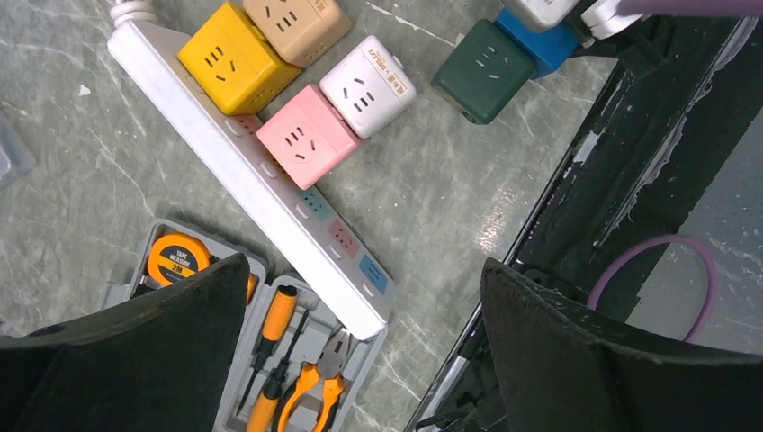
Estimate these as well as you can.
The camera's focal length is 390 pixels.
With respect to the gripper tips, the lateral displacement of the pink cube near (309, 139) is 5.0 cm to the left.
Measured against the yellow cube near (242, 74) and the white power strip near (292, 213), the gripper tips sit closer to the white power strip.
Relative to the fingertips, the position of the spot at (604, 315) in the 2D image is lower.
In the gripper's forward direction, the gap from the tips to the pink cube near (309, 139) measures 15.4 cm.
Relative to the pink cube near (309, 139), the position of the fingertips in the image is lower.
